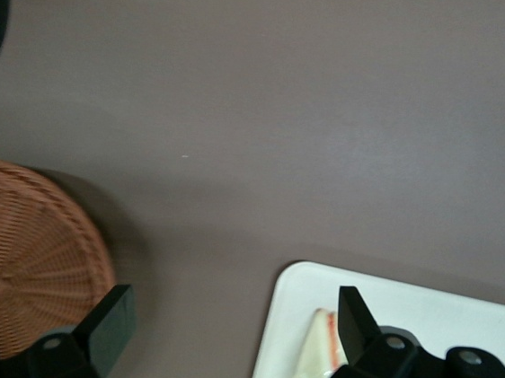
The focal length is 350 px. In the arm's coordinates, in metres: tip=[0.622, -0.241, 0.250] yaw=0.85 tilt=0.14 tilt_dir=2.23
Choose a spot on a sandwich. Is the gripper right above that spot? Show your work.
Sandwich: pixel (321, 353)
Where the gripper would land: (247, 217)
Gap right in the image ~ 0.086 m
Gap up in the image ~ -0.168 m
Image right, in the arm's axes = (cos(yaw), sin(yaw)) = (cos(0.85), sin(0.85)) = (0.660, 0.751)
Image up, in the arm's axes = (-sin(yaw), cos(yaw)) = (-0.751, 0.660)
Move = gap right * image right + gap up * image up = 0.086 * (0.660, 0.751) + (-0.168) * (-0.751, 0.660) = (0.183, -0.046) m
Goal = tip + move = (0.622, -0.241) + (0.183, -0.046) = (0.805, -0.287) m
Length of the move = sqrt(0.183**2 + (-0.046)**2) = 0.189 m
Lined up (within 0.02 m)? 0.189 >= 0.02, so no
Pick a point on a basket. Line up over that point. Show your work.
Basket: pixel (30, 256)
Where the gripper would land: (247, 217)
Gap right in the image ~ -0.244 m
Gap up in the image ~ -0.040 m
Image right, in the arm's axes = (cos(yaw), sin(yaw)) = (cos(0.85), sin(0.85)) = (0.660, 0.751)
Image up, in the arm's axes = (-sin(yaw), cos(yaw)) = (-0.751, 0.660)
Move = gap right * image right + gap up * image up = -0.244 * (0.660, 0.751) + (-0.040) * (-0.751, 0.660) = (-0.131, -0.210) m
Goal = tip + move = (0.622, -0.241) + (-0.131, -0.210) = (0.491, -0.451) m
Length of the move = sqrt((-0.131)**2 + (-0.210)**2) = 0.248 m
Lined up before moving (within 0.02 m)? 0.248 >= 0.02, so no
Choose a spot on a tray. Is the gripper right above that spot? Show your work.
Tray: pixel (407, 308)
Where the gripper would land: (247, 217)
Gap right in the image ~ 0.192 m
Gap up in the image ~ -0.115 m
Image right, in the arm's axes = (cos(yaw), sin(yaw)) = (cos(0.85), sin(0.85)) = (0.660, 0.751)
Image up, in the arm's axes = (-sin(yaw), cos(yaw)) = (-0.751, 0.660)
Move = gap right * image right + gap up * image up = 0.192 * (0.660, 0.751) + (-0.115) * (-0.751, 0.660) = (0.213, 0.068) m
Goal = tip + move = (0.622, -0.241) + (0.213, 0.068) = (0.835, -0.173) m
Length of the move = sqrt(0.213**2 + 0.068**2) = 0.224 m
Lined up (within 0.02 m)? 0.224 >= 0.02, so no
